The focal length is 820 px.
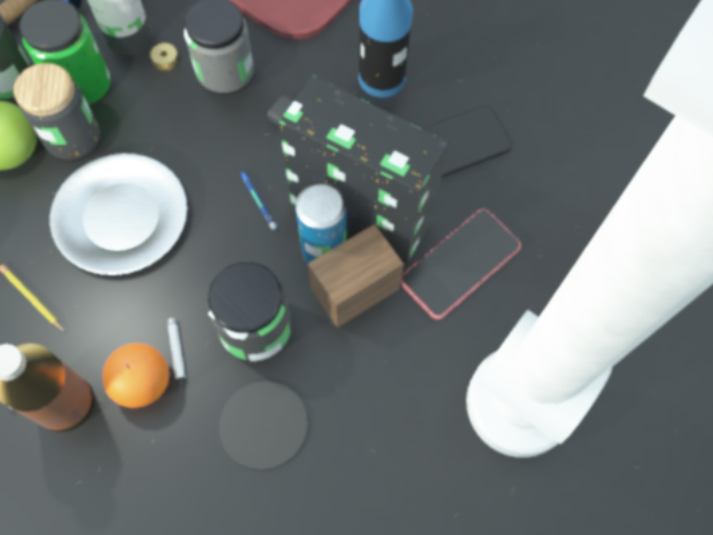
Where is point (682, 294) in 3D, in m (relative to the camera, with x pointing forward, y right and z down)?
(0.452, 0.182, 0.015)

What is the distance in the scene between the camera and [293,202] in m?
1.020

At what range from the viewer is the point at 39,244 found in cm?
100.6

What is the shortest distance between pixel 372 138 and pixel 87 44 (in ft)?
1.291

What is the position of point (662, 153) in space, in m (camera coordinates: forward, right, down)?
(0.376, 0.143, -0.053)

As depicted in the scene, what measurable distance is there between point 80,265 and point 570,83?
2.200ft

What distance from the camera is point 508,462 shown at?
91.3cm

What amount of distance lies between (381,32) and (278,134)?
0.195m

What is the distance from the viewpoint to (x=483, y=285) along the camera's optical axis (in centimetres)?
99.0

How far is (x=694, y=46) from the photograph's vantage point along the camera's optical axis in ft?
0.910

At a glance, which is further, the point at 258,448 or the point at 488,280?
the point at 488,280

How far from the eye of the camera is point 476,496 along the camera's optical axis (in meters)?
0.899

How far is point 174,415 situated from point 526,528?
0.405 meters

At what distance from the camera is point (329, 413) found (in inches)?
36.69

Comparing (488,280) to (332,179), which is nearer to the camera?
(332,179)

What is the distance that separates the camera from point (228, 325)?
855 mm
